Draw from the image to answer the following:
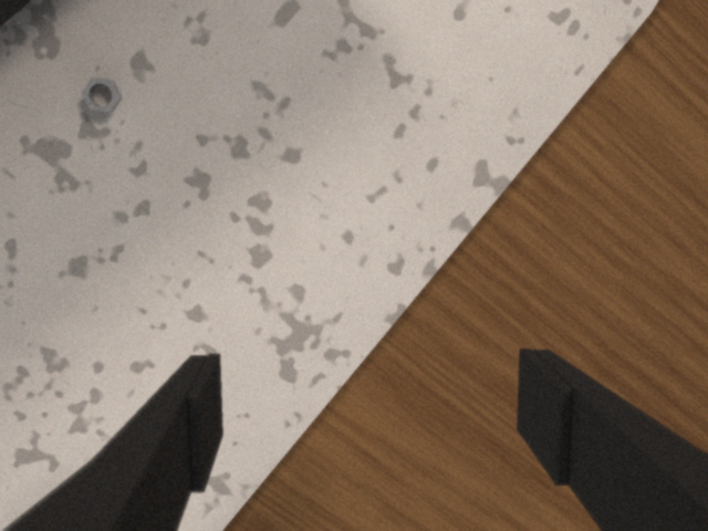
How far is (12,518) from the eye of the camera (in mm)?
243

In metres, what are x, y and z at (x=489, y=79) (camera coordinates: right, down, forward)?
(0.042, -0.058, 0.230)

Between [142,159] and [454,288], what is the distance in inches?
4.27

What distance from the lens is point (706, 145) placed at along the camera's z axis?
0.242m

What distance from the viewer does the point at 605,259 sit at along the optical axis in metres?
0.246

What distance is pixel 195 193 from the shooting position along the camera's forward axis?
8.98 inches

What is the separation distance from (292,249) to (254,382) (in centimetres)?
4.6

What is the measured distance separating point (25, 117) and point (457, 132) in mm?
133

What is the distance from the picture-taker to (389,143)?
0.231 m

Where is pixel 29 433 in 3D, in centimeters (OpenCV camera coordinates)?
(-10.7, 5.5, 23.8)

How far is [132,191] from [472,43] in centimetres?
11.6

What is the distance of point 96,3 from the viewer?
21.5cm

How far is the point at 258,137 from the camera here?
227mm

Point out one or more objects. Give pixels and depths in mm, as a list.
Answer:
- nut (90, 97): 216 mm

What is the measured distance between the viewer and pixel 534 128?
0.234 meters
